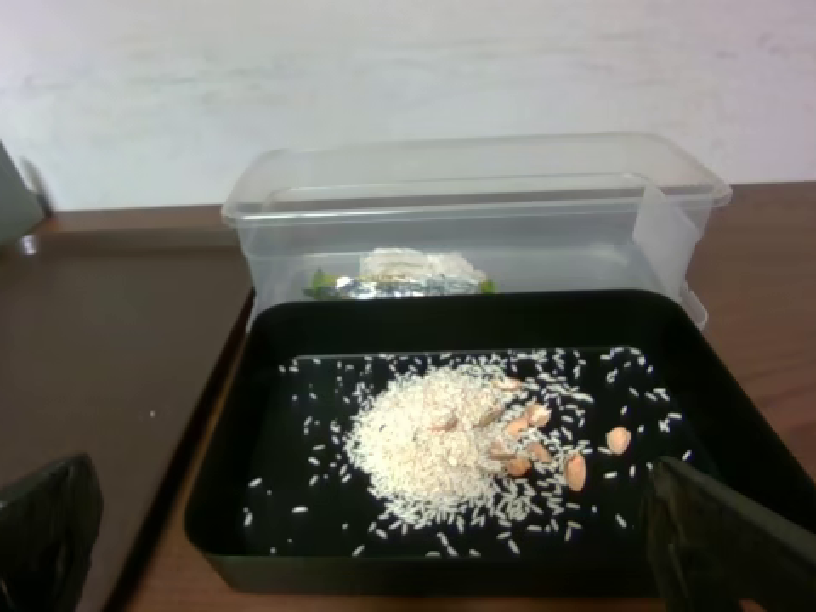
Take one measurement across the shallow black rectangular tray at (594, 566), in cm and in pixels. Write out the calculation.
Real size ≈ 26.6 cm
Edge pixels: (211, 443), (781, 443)
Size in pixels = 781 - 211 = 570 px
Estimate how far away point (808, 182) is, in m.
0.557
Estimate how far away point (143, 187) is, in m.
0.627
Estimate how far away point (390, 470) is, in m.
0.299
